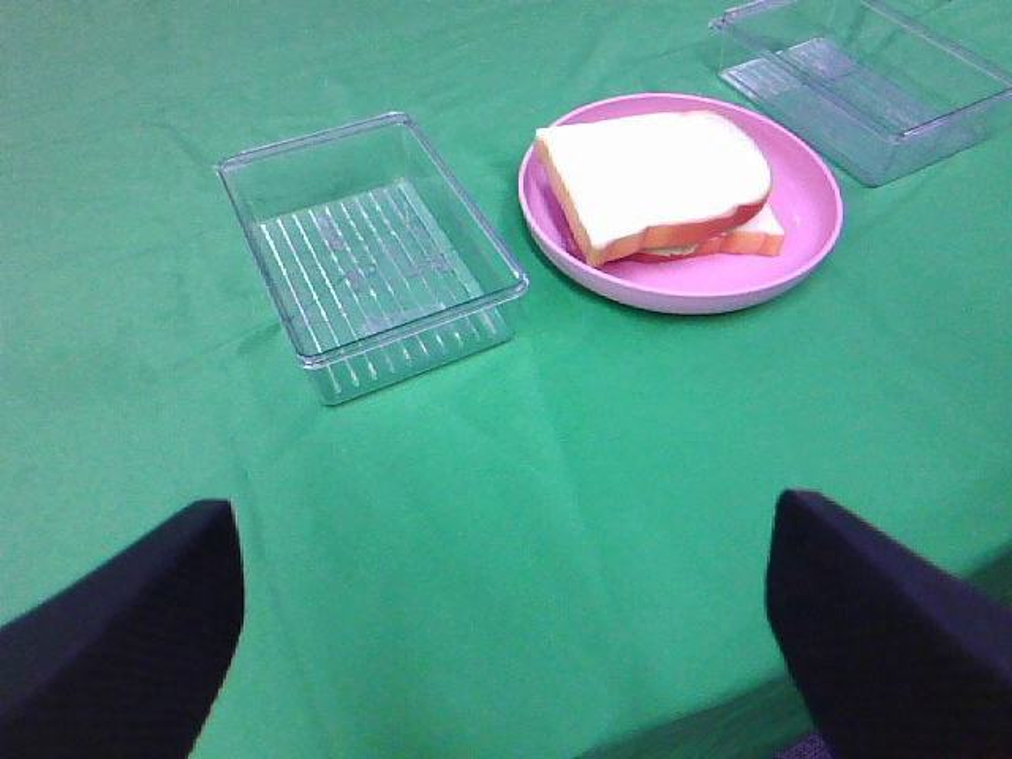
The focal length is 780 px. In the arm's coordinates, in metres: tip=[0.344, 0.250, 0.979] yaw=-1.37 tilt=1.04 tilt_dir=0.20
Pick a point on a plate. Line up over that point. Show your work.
Plate: at (715, 283)
Spot straight below the gripper: below the image
Error right in the image ≈ 0.142 m
Error up in the image ≈ 0.292 m
Image right, in the arm's axes = (cos(yaw), sin(yaw)) = (cos(-1.37), sin(-1.37)) = (0.199, -0.980)
Image up, in the arm's axes = (-sin(yaw), cos(yaw)) = (0.980, 0.199)
Move = error right × image right + error up × image up = 0.142 × (0.199, -0.980) + 0.292 × (0.980, 0.199) = (0.314, -0.081) m
Target = tip + move = (0.344, 0.250) + (0.314, -0.081) = (0.658, 0.169) m
Distance to move = √(0.314² + (-0.081)²) = 0.324 m
Lined up before moving (within 0.02 m)? 0.324 ≥ 0.02, so no
